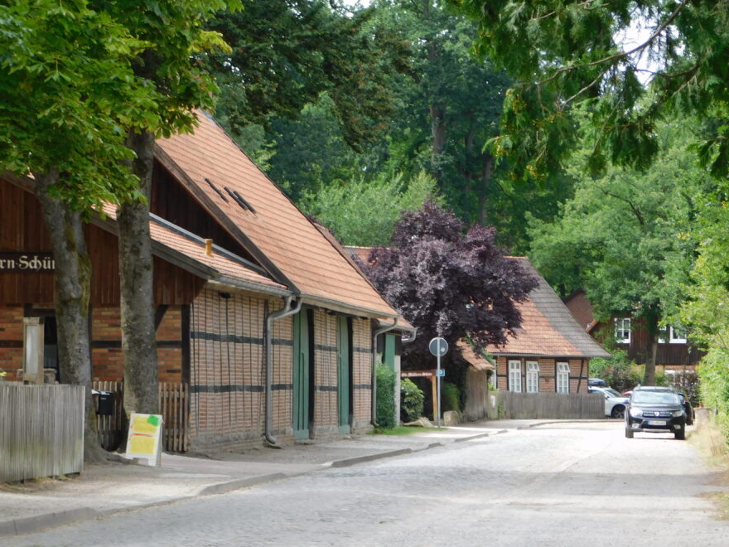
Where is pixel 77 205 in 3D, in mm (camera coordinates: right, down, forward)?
(-3638, -866, 17060)

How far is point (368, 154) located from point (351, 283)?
42.1 m

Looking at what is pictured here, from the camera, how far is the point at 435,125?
3065 inches

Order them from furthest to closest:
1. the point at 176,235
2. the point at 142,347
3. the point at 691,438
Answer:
the point at 691,438 > the point at 176,235 > the point at 142,347

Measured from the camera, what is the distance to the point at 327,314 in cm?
3330

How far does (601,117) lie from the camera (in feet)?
42.3

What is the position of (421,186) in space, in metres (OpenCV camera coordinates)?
(3.03, -4.67, 71.82)

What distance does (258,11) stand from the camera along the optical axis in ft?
72.7

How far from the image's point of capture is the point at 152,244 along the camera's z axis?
2367 cm

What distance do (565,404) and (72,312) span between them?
4623 centimetres

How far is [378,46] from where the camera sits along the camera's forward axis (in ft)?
77.3

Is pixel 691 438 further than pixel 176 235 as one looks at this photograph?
Yes

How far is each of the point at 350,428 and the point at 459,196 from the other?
44313mm

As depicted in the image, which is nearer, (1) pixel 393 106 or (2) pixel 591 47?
(2) pixel 591 47

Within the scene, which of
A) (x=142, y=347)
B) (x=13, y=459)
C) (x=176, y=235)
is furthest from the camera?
(x=176, y=235)

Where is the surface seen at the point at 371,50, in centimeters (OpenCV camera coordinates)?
(12, -386, 2324)

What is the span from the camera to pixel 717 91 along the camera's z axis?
481 inches

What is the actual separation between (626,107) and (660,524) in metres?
4.58

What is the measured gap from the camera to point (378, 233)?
236ft

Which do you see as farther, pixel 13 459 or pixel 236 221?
pixel 236 221

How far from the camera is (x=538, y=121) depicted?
42.4 feet

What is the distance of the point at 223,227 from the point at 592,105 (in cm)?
1611

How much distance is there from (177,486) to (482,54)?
8.12 meters
